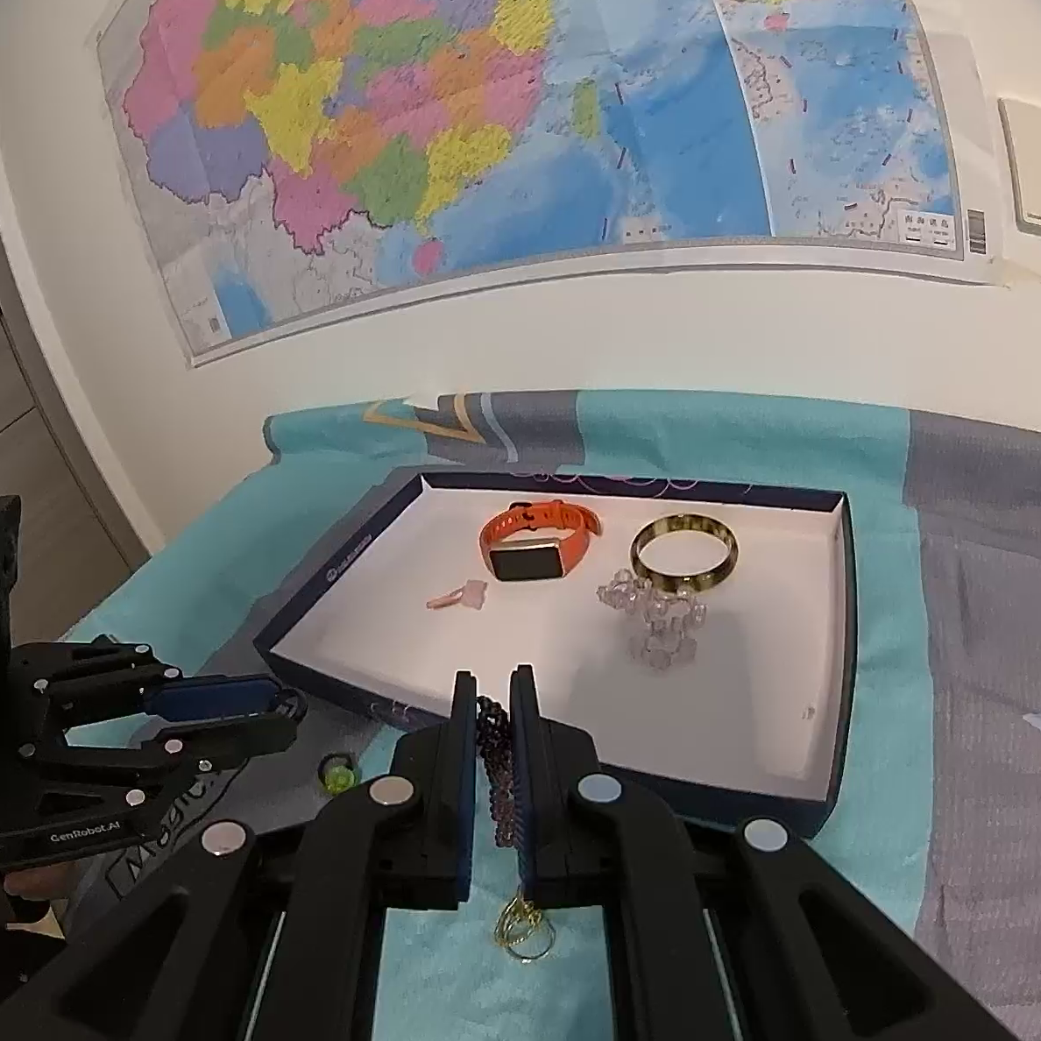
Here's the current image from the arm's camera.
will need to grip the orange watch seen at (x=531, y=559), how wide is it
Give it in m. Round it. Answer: roughly 0.07 m
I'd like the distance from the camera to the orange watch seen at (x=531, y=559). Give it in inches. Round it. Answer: roughly 12 in
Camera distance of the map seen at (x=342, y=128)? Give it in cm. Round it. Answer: roughly 35 cm
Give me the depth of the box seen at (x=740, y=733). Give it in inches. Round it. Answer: roughly 8 in
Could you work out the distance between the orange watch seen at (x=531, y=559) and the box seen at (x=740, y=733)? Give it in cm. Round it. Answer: roughly 15 cm
